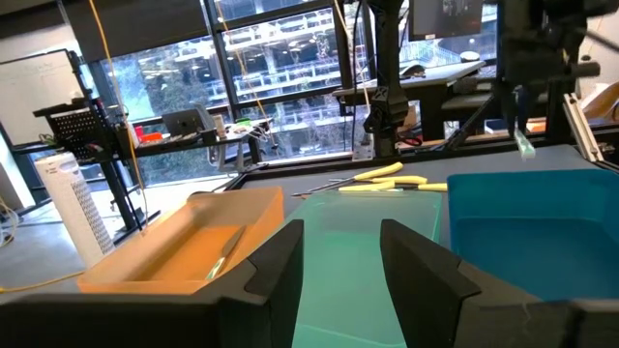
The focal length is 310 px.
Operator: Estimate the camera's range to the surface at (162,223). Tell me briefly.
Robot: Depth: 0.51m.
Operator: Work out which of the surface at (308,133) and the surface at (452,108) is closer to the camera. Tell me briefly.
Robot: Looks like the surface at (452,108).
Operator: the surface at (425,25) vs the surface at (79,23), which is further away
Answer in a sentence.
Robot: The surface at (79,23) is further away.
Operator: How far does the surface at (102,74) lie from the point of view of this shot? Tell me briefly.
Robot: About 3.22m from the camera.
